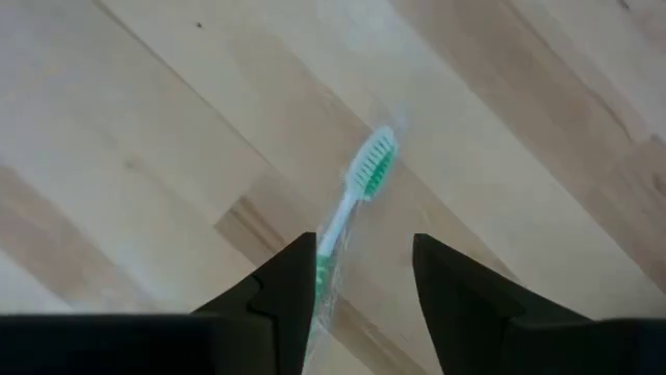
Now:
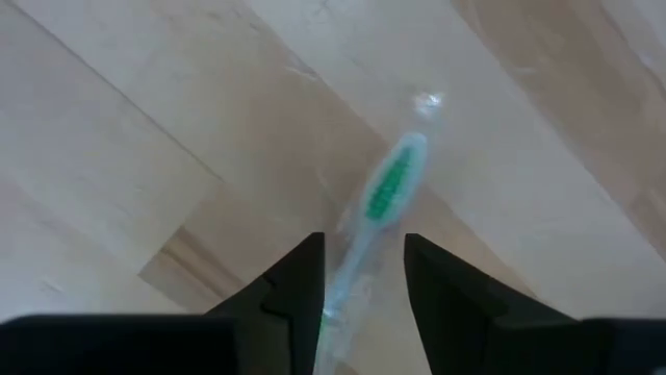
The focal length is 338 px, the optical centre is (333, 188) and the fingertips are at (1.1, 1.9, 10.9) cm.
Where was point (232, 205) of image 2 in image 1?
[275, 182]
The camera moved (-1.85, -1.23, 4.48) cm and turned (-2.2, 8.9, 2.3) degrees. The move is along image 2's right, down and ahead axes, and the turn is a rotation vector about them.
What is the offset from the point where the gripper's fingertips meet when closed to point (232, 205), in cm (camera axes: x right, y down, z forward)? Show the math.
Same point in image 1: (275, 182)
Lens distortion: small
Corrected for the turn = (275, 182) rotated by (2.2, -8.9, -2.3) degrees = (218, 172)
Parallax in y = 172 - 205 = -33 px
Pixels from centre = 172 - 188 = -16 px
Depth = (focal length × move down - pixels from centre × move ahead) / parallax = (338 × (-1.23) - (-16) × 4.48) / (-33) = (-415.74 - (-71.68)) / (-33) = -344.06 / (-33) = 10.4 cm
Right of the camera = (x - centre x) × depth / focal length = (232 - 333) × 10.4 / 338 = -3.1 cm
Down from the camera = (y - centre y) × depth / focal length = (205 - 188) × 10.4 / 338 = 0.5 cm
From the fingertips = (right, down, depth) - fingertips = (-3.1, 0.5, 10.4) - (1.1, 1.9, 10.9) = (-4.2, -1.4, -0.5) cm
If I closed now, would that point be between the fingertips? maybe
